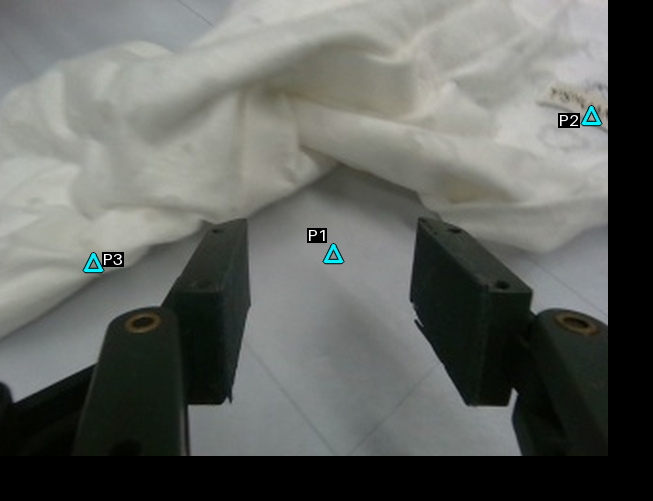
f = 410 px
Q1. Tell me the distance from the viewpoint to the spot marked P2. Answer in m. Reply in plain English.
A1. From the viewpoint of this photo, the spot marked P2 is 0.178m away.

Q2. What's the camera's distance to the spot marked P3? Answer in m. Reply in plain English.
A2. The depth of the spot marked P3 is 0.116m.

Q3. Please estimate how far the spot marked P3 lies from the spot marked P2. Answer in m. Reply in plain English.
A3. The distance of the spot marked P3 from the spot marked P2 is about 0.202m.

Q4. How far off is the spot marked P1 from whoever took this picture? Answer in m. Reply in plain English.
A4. The estimated depth of the spot marked P1 from the camera is 0.149m.

